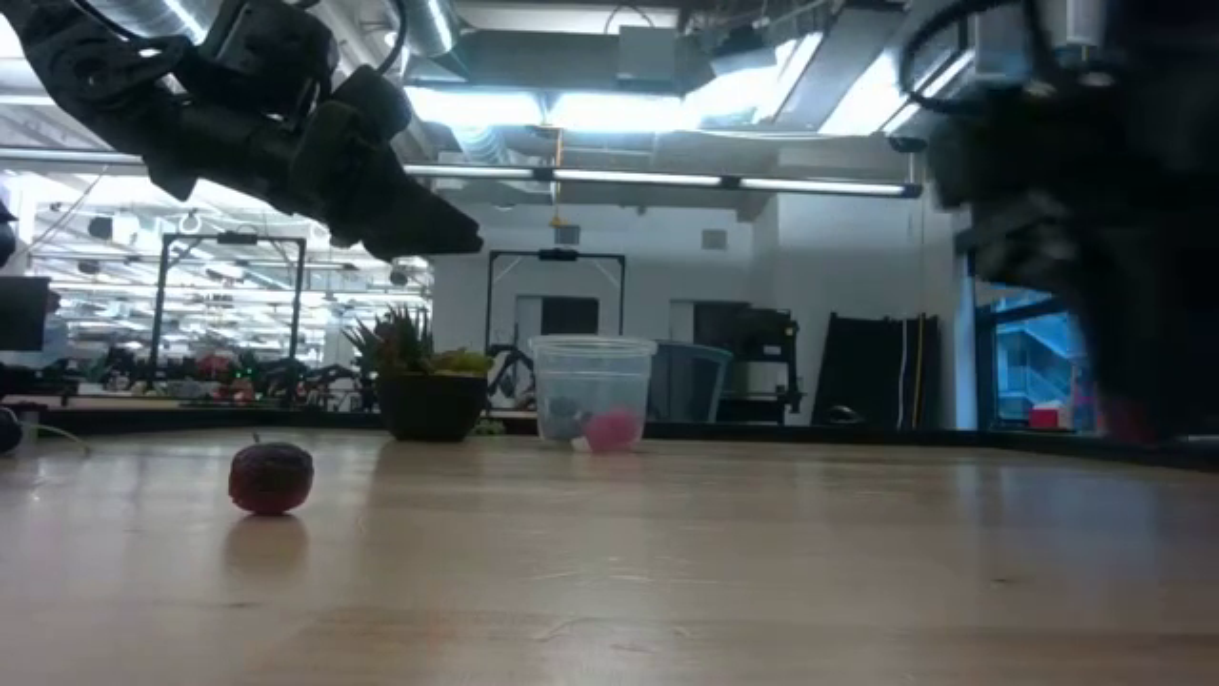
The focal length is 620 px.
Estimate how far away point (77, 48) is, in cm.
38.0
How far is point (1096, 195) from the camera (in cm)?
24.9
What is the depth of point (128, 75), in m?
0.387
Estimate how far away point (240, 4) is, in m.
0.435
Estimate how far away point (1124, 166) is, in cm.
22.3
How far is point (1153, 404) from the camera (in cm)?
21.5
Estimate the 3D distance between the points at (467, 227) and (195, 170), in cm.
18.8
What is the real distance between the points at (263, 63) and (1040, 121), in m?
0.447
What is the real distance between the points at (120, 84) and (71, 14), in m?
0.064
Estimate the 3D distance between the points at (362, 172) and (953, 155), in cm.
32.6
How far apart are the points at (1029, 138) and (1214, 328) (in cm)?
8.8
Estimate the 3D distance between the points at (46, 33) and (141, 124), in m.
0.070
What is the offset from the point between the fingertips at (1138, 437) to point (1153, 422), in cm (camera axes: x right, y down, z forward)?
-0.5, -0.7, -1.2
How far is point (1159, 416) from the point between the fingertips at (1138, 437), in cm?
1.6
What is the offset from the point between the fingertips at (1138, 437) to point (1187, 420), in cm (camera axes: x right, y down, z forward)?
0.5, -0.8, -1.4
